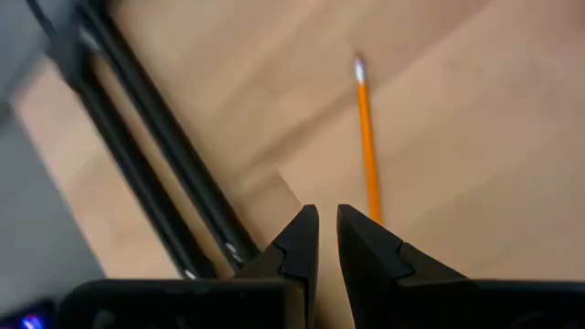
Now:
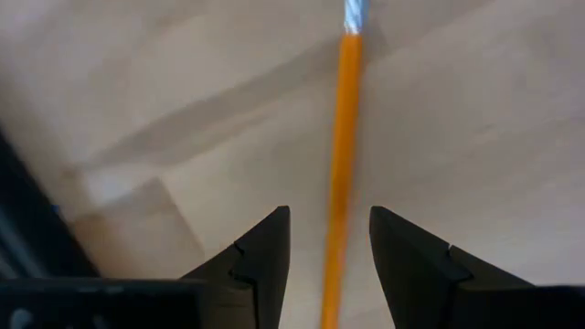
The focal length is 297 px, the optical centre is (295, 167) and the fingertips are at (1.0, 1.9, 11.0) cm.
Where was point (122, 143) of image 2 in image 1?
[258, 154]
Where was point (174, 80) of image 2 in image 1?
[281, 119]
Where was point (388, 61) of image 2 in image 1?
[381, 90]
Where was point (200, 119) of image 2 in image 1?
[295, 134]
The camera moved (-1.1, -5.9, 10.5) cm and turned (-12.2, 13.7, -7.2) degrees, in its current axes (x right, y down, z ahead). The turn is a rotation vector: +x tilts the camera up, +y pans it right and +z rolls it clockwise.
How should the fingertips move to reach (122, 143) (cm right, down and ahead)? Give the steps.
Match in image 1: (258, 154)
Lens distortion: small
Corrected for the turn = (258, 154) rotated by (12.2, -13.7, 7.2) degrees = (186, 76)
Parallax in y = 76 - 143 = -67 px
Pixels from centre = 76 - 167 = -91 px
Depth = (focal length · move down - pixels from centre · move ahead) / parallax = (297 · (-5.9) - (-91) · 10.5) / (-67) = (-1752.3 - (-955.5)) / (-67) = -796.8 / (-67) = 11.9 cm
Right of the camera = (x - centre x) · depth / focal length = (122 - 295) · 11.9 / 297 = -6.9 cm
Down from the camera = (y - centre y) · depth / focal length = (143 - 167) · 11.9 / 297 = -1.0 cm
From the fingertips = (right, down, depth) - fingertips = (-6.9, -1.0, 11.9) - (1.0, 1.9, 11.0) = (-7.9, -2.9, 0.9) cm
Between the fingers? no
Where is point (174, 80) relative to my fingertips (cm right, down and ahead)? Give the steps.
Match in image 1: (281, 119)
Lens distortion: small
Corrected for the turn = (281, 119) rotated by (12.2, -13.7, 7.2) degrees = (215, 41)
Parallax in x = 215 - 174 = 41 px
Pixels from centre = 215 - 295 = -80 px
Depth = (focal length · move right - pixels from centre · move ahead) / parallax = (297 · (-1.1) - (-80) · 10.5) / 41 = (-326.7 - (-840)) / 41 = 513.3 / 41 = 12.5 cm
Right of the camera = (x - centre x) · depth / focal length = (174 - 295) · 12.5 / 297 = -5.1 cm
Down from the camera = (y - centre y) · depth / focal length = (80 - 167) · 12.5 / 297 = -3.7 cm
From the fingertips = (right, down, depth) - fingertips = (-5.1, -3.7, 12.5) - (1.0, 1.9, 11.0) = (-6.1, -5.6, 1.5) cm
Between the fingers? no
